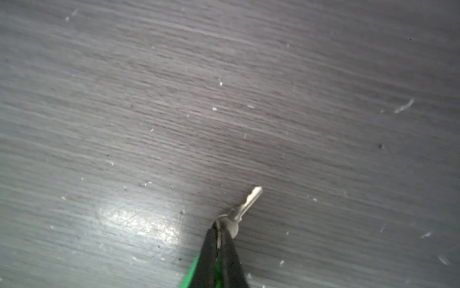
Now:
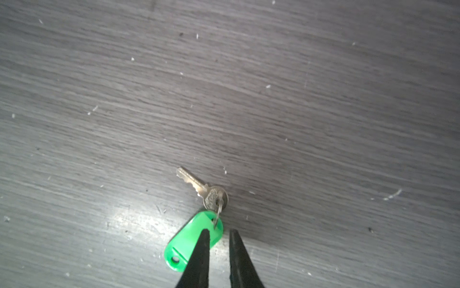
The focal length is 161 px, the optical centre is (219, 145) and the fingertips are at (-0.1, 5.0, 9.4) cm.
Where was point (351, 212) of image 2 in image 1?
[360, 126]
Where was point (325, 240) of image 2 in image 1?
[332, 160]
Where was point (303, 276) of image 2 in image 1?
[308, 202]
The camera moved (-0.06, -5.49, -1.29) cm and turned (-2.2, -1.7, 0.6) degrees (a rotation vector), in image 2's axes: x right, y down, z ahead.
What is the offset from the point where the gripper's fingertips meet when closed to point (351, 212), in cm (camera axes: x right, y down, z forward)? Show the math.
In image 1: (360, 126)
Lens distortion: small
Without the rotation = (360, 126) rotated by (2.2, 1.7, -0.6) degrees = (369, 118)
Parallax in y = 118 - 212 = -94 px
Pixels from centre = 118 - 145 = -27 px
Depth = (focal length × move down - pixels from centre × move ahead) / parallax = (161 × (-5.49) - (-27) × (-1.29)) / (-94) = (-883.89 - 34.83) / (-94) = -918.72 / (-94) = 9.8 cm
Right of the camera ≈ 8.1 cm
Down from the camera ≈ 3.8 cm
Offset = (right, down, depth) - fingertips = (8.1, 3.8, 9.8) - (-0.1, 5.0, 9.4) = (8.2, -1.2, 0.4) cm
Would the fingertips close on that exact spot? no
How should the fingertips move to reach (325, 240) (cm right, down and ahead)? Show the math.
In image 1: (332, 160)
Lens distortion: small
Without the rotation = (332, 160) rotated by (2.2, 1.7, -0.6) degrees = (339, 153)
Parallax in y = 153 - 240 = -87 px
Pixels from centre = 153 - 145 = 8 px
Depth = (focal length × move down - pixels from centre × move ahead) / parallax = (161 × (-5.49) - 8 × (-1.29)) / (-87) = (-883.89 - (-10.32)) / (-87) = -873.57 / (-87) = 10.0 cm
Right of the camera ≈ 6.6 cm
Down from the camera ≈ 5.5 cm
Offset = (right, down, depth) - fingertips = (6.6, 5.5, 10.0) - (-0.1, 5.0, 9.4) = (6.7, 0.5, 0.6) cm
Would the fingertips close on that exact spot? no
